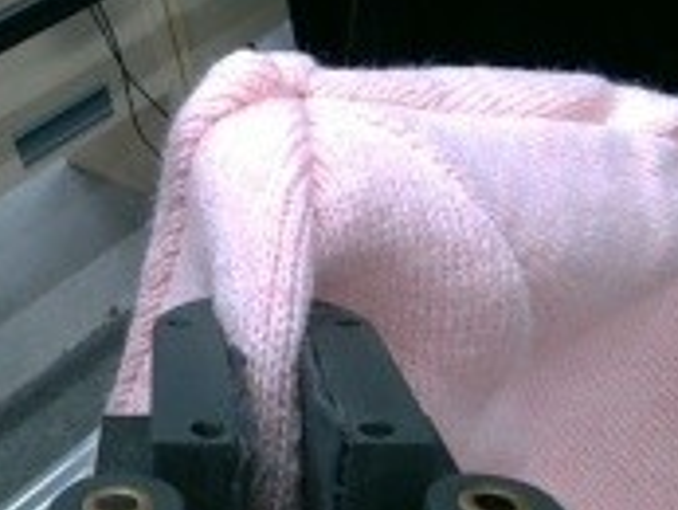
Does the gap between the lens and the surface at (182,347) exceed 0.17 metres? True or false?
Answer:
False
